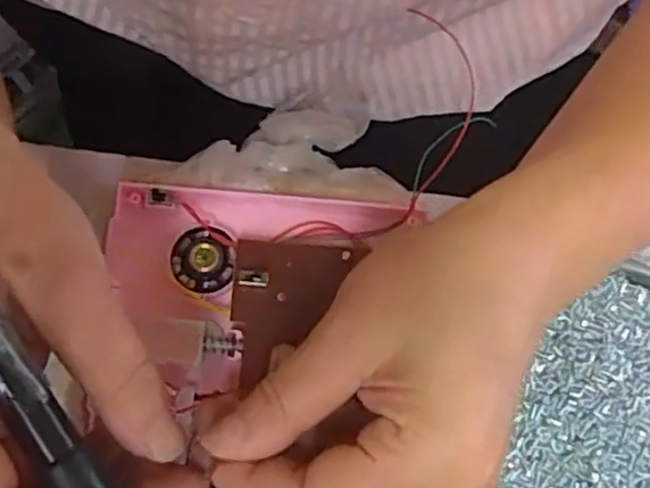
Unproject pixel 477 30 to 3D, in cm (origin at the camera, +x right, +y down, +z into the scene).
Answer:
(7.4, -10.4, 36.9)

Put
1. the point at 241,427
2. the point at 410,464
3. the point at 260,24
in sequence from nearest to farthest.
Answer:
the point at 410,464 → the point at 241,427 → the point at 260,24

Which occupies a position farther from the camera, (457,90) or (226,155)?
(457,90)

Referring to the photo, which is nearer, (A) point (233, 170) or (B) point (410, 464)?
(B) point (410, 464)

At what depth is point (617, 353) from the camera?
0.31m

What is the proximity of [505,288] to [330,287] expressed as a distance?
10.0 cm

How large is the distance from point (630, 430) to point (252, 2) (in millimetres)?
228

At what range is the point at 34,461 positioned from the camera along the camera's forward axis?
0.587 ft

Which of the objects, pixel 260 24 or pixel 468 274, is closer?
pixel 468 274

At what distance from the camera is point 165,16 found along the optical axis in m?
0.30

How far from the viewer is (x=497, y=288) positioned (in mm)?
208

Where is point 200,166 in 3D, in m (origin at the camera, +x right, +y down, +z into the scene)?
(-0.055, -0.033, 0.309)

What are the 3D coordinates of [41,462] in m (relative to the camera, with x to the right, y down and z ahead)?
(-0.075, 0.058, 0.180)

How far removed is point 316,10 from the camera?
0.29 m

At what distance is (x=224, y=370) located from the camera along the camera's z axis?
0.29 meters

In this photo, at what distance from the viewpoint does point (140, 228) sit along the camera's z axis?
0.966 feet

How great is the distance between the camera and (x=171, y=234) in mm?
297

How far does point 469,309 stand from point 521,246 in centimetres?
2.7

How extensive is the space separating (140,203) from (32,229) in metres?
0.10

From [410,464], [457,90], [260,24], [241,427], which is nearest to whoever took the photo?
[410,464]

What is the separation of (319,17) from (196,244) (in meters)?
0.10

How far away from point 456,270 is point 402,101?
180 millimetres

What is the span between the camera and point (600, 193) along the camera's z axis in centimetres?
22.8
